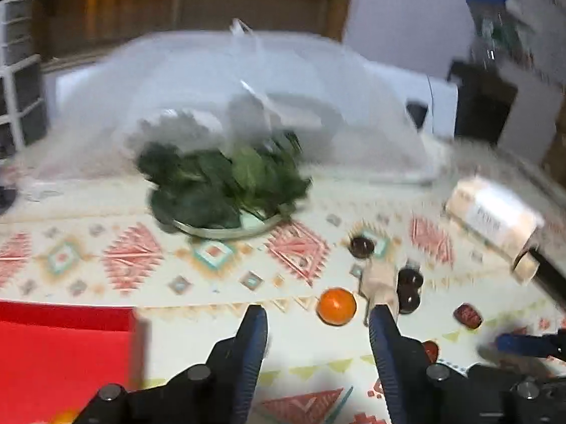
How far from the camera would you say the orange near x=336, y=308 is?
10.0 inches
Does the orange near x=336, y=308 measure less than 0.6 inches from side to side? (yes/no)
no
